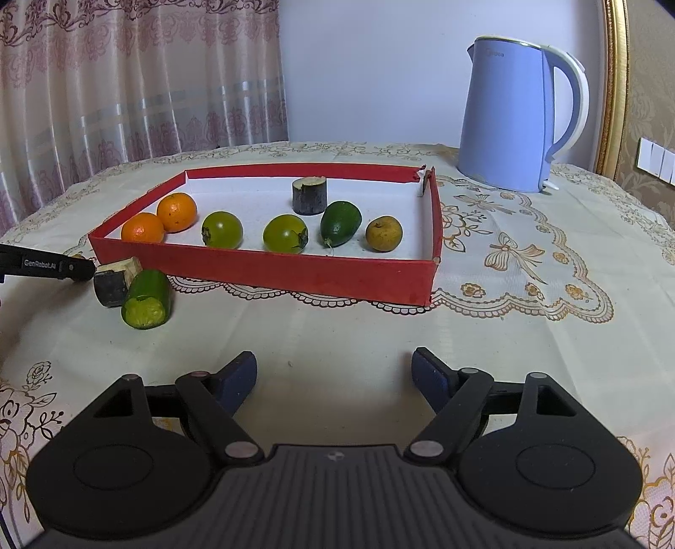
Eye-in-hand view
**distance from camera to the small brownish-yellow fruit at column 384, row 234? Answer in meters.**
Along the camera's viewing axis, the small brownish-yellow fruit at column 384, row 234 is 0.234 meters out.

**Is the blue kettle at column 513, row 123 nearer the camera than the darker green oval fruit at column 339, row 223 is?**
no

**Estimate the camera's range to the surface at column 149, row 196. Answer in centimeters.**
The distance from the camera to the surface at column 149, row 196 is 31.7 centimeters.

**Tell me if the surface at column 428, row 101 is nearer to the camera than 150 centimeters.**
yes

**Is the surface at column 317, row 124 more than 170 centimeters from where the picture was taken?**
no

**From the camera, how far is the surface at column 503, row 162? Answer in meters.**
The camera sees the surface at column 503, row 162 at a depth of 0.377 meters.

